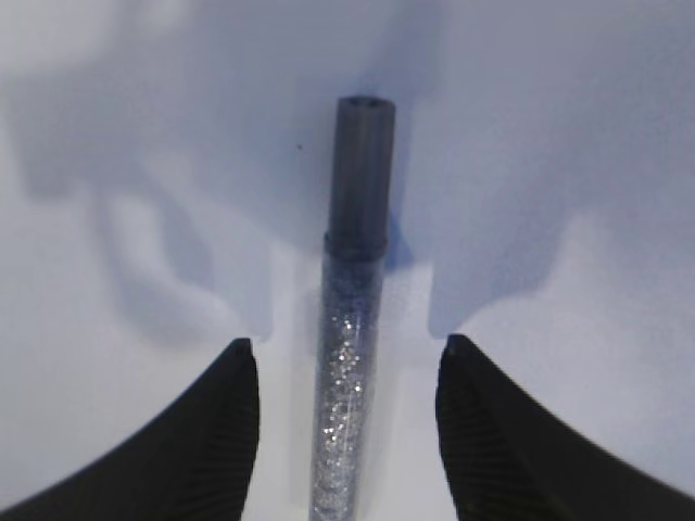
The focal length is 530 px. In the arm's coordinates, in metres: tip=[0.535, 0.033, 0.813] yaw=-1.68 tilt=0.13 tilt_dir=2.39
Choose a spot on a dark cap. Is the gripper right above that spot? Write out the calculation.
Dark cap: at (358, 175)
Spot straight below the gripper: (346, 334)
Error right in the picture ≈ 0.002 m
Error up in the picture ≈ 0.039 m
Picture right, in the arm's axes = (cos(yaw), sin(yaw)) = (cos(-1.68), sin(-1.68)) = (-0.109, -0.994)
Picture up, in the arm's axes = (-sin(yaw), cos(yaw)) = (0.994, -0.109)
Move = error right · picture right + error up · picture up = 0.002 · (-0.109, -0.994) + 0.039 · (0.994, -0.109) = (0.039, -0.006) m
Target = tip + move = (0.535, 0.033) + (0.039, -0.006) = (0.574, 0.027) m
Distance to move = √(0.039² + (-0.006)²) = 0.039 m
Lined up (within 0.02 m)? 0.039 ≥ 0.02, so no
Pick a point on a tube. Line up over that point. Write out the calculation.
Tube: at (350, 413)
Spot straight below the gripper: (346, 334)
Error right in the picture ≈ 0.002 m
Error up in the picture ≈ -0.025 m
Picture right, in the arm's axes = (cos(yaw), sin(yaw)) = (cos(-1.68), sin(-1.68)) = (-0.109, -0.994)
Picture up, in the arm's axes = (-sin(yaw), cos(yaw)) = (0.994, -0.109)
Move = error right · picture right + error up · picture up = 0.002 · (-0.109, -0.994) + (-0.025) · (0.994, -0.109) = (-0.025, 0.001) m
Target = tip + move = (0.535, 0.033) + (-0.025, 0.001) = (0.510, 0.034) m
Distance to move = √((-0.025)² + 0.001²) = 0.025 m
Lined up to begin with (within 0.02 m)? 0.025 ≥ 0.02, so no
